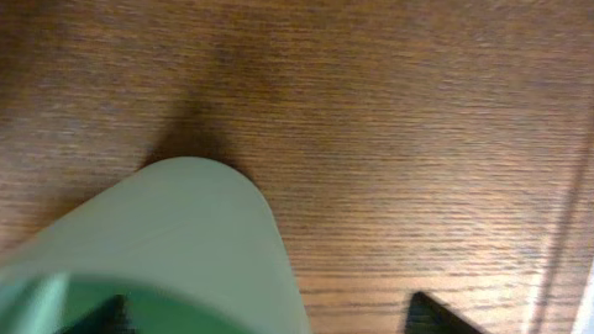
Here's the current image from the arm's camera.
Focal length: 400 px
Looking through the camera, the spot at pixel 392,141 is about 14.2 centimetres away.
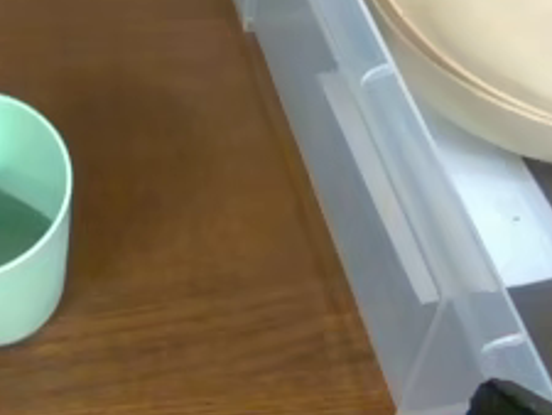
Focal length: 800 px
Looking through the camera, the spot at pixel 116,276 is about 33.6 centimetres away.
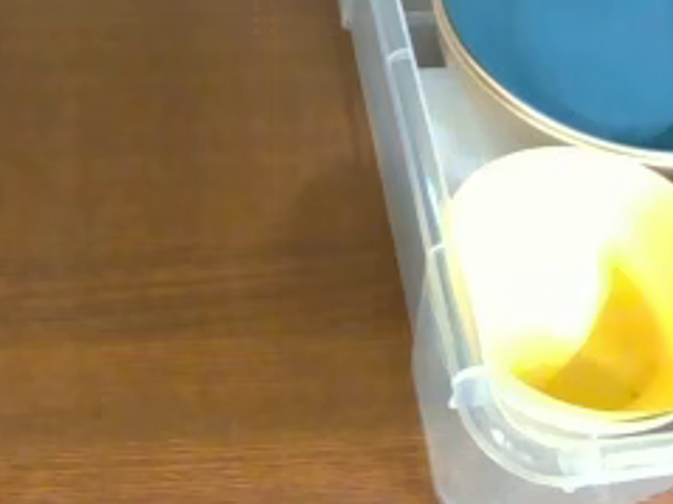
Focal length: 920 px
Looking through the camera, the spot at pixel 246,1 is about 52.1 centimetres away.
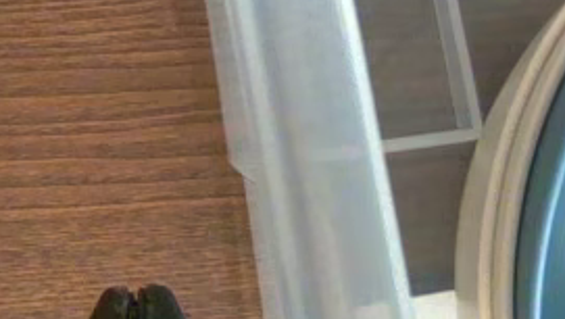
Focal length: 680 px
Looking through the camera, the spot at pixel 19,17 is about 18.7 centimetres away.
